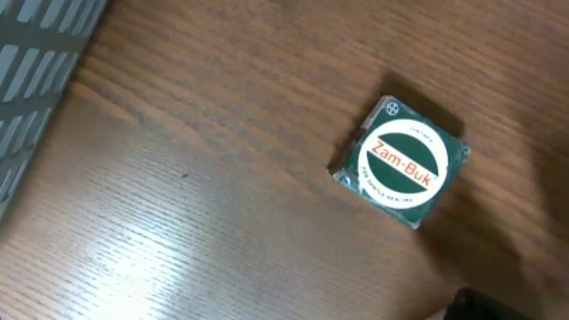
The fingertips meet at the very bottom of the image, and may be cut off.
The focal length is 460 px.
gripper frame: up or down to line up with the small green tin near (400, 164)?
Down.
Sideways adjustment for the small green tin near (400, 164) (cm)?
Right 11.4cm.
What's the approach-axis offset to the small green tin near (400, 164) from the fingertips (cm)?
18.4cm.
